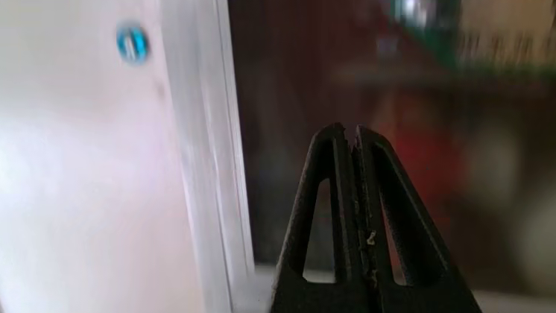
[request] Depth comparison between the point at 264,45 and the point at 57,13: which is farther?
[reply] point at 57,13
[request] Depth comparison between the point at 223,261 and the point at 150,245: which is farther?
[reply] point at 150,245
[request] Tell me the distance from the camera to the point at 54,211. [m] A rough figure will do.
[reply] 0.92
[request] how about the point at 141,192, is it farther than 0.37 m from the camera
True or false?
[reply] True
[request] I want to know how far the point at 47,133 is from the camera. [m] A rough figure will do.
[reply] 0.86
[request] If you stretched a string from the point at 264,45 straight to the point at 57,13, how long would it be? [m] A rough figure will do.
[reply] 0.46
